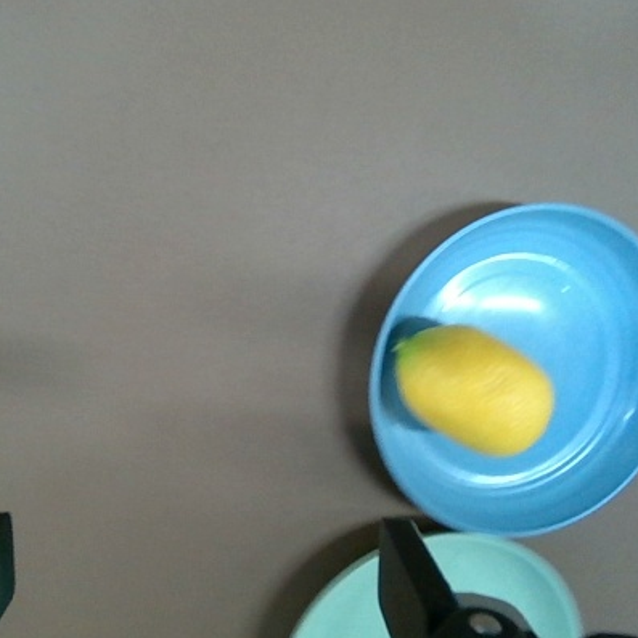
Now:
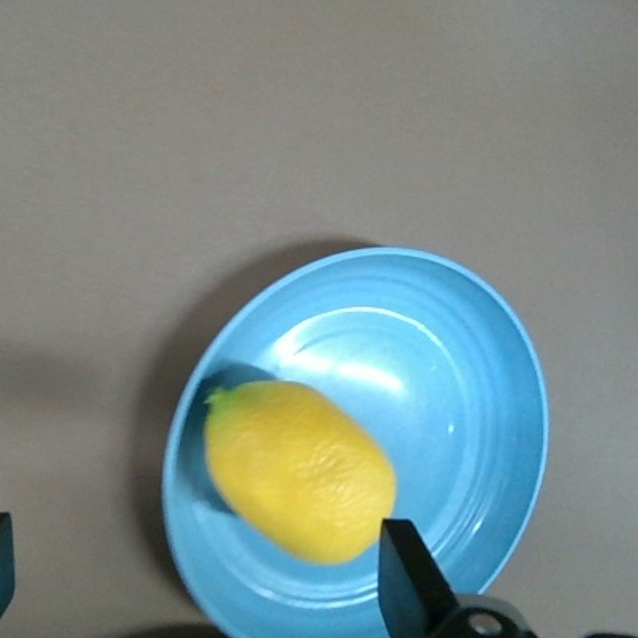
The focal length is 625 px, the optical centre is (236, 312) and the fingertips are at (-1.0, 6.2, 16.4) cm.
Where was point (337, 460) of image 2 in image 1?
[504, 378]
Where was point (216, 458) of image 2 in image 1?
[409, 390]
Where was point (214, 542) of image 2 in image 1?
[417, 452]
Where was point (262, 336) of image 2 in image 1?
[428, 292]
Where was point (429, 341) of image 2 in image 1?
[566, 272]
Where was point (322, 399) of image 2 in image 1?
[482, 334]
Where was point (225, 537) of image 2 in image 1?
[425, 447]
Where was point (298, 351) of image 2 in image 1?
[456, 297]
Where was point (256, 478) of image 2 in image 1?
[442, 400]
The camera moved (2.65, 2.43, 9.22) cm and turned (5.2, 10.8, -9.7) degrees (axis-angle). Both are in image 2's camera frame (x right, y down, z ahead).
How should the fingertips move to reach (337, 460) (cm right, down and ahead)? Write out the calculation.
Match in image 1: (504, 378)
Lens distortion: small, but the parallax is too slight for a reliable depth
Depth ≈ 23.3 cm
Right of the camera = (x - centre x) · depth / focal length = (337 - 236) · 23.3 / 625 = 3.8 cm
Down from the camera = (y - centre y) · depth / focal length = (460 - 312) · 23.3 / 625 = 5.5 cm
Offset = (right, down, depth) - fingertips = (3.8, 5.5, 23.3) - (-1.0, 6.2, 16.4) = (4.8, -0.7, 6.9) cm
Between the fingers? no
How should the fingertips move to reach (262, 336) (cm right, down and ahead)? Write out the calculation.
Match in image 1: (428, 292)
Lens distortion: small
With the camera's turn undone = (428, 292) rotated by (-5.2, -10.8, 9.7) degrees = (301, 370)
Shift in x = 301 - 262 = 39 px
Pixels from centre = 301 - 236 = 65 px
Depth = (focal length · move right - pixels from centre · move ahead) / shift = (625 · 2.65 - 65 · 9.22) / 39 = (1656.25 - 599.3) / 39 = 1056.95 / 39 = 27.1 cm
Right of the camera = (x - centre x) · depth / focal length = (262 - 236) · 27.1 / 625 = 1.1 cm
Down from the camera = (y - centre y) · depth / focal length = (336 - 312) · 27.1 / 625 = 1.0 cm
Offset = (right, down, depth) - fingertips = (1.1, 1.0, 27.1) - (-1.0, 6.2, 16.4) = (2.1, -5.2, 10.7) cm
Between the fingers? no
